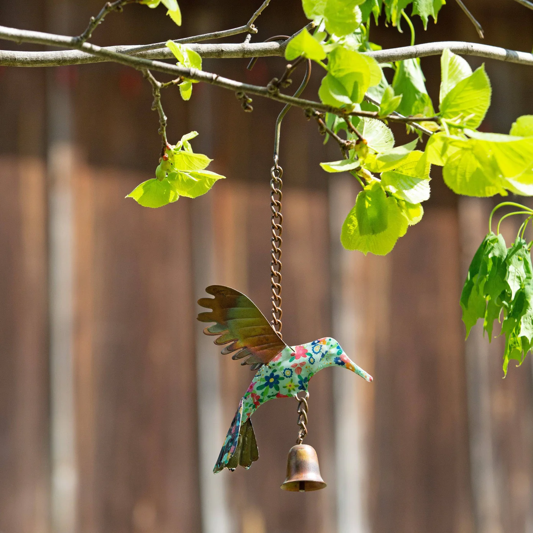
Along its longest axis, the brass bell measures 0.04 m.
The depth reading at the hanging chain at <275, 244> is 0.93 m.
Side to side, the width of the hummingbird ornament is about 0.14 m.
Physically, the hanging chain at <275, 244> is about 0.16 m in length.
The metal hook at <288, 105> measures 0.05 m across.
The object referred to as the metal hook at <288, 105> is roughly 0.11 m long.
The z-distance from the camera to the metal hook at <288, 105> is 0.83 m.
